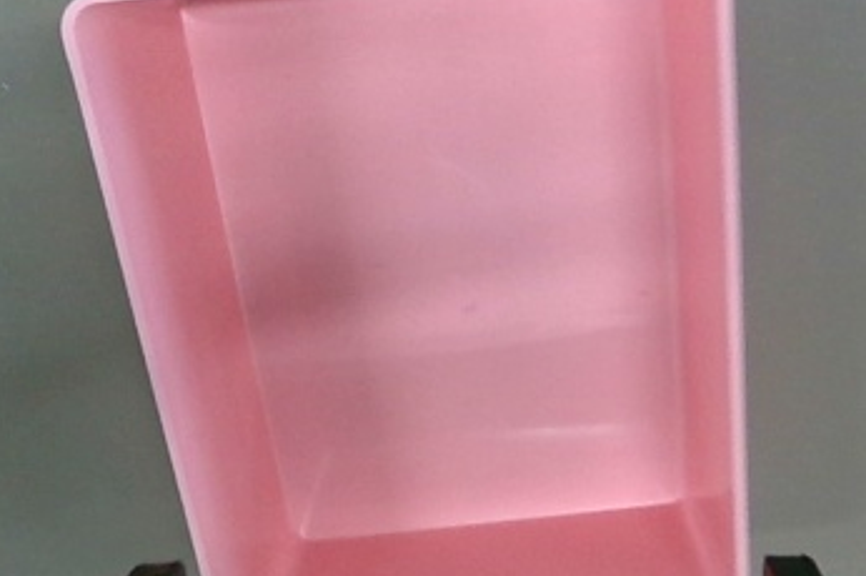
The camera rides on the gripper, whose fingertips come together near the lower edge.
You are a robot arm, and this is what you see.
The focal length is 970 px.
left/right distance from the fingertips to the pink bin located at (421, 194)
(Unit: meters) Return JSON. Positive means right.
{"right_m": -0.044}
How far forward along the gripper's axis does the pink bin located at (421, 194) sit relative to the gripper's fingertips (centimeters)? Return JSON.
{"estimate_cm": 31.5}
